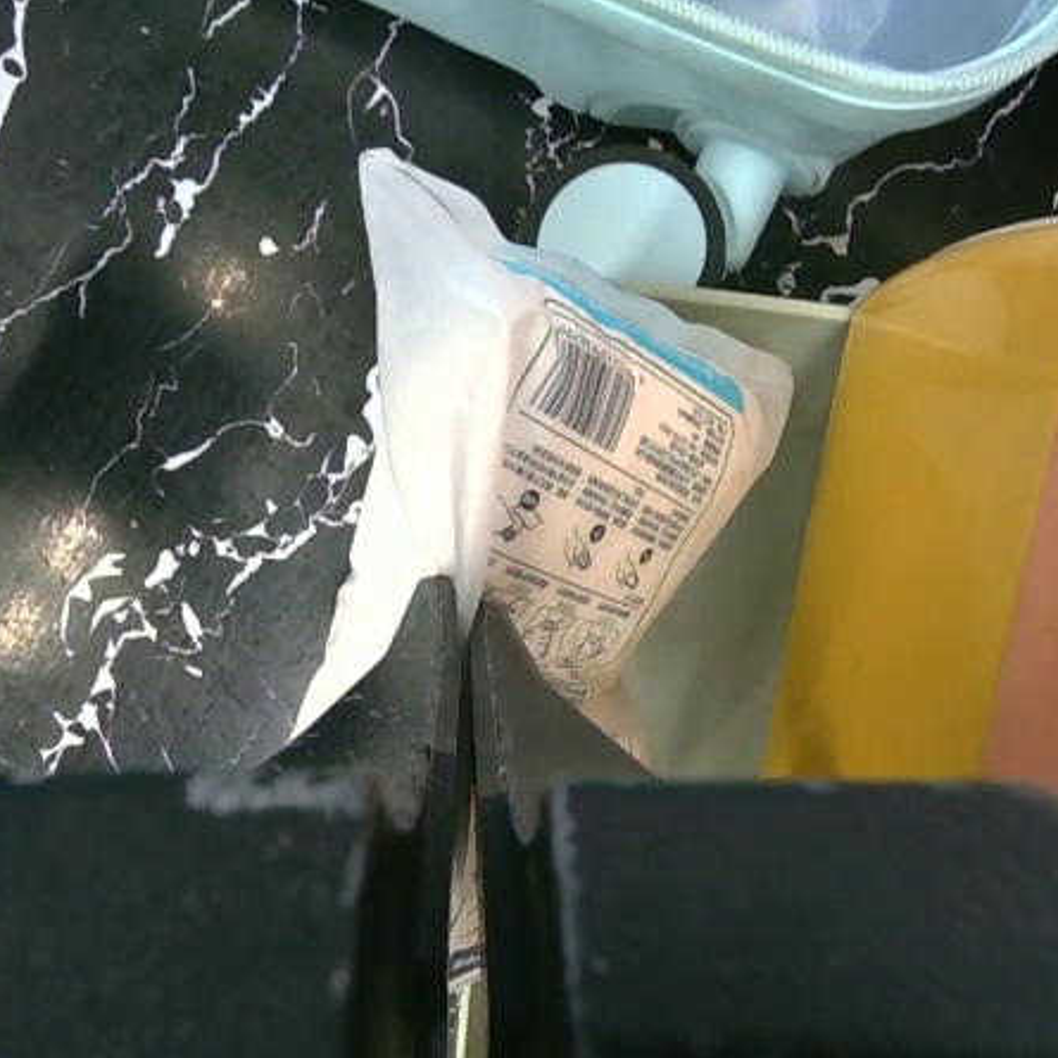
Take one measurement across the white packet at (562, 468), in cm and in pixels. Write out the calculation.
True size ~ 6.0 cm
Edge pixels: (379, 447), (745, 490)
Size in the image = sqrt((745 - 379)**2 + (490 - 447)**2) = 369 px
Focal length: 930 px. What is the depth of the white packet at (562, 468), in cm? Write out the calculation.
Distance from the camera = focal length * true size / size in the image = 930 * 6.0 / 369 = 15.1 cm
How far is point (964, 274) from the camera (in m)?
0.157
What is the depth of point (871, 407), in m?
0.182
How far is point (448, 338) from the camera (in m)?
0.140
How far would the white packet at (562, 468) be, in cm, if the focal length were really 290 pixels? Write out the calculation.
Distance from the camera = focal length * true size / size in the image = 290 * 6.0 / 369 = 4.7 cm
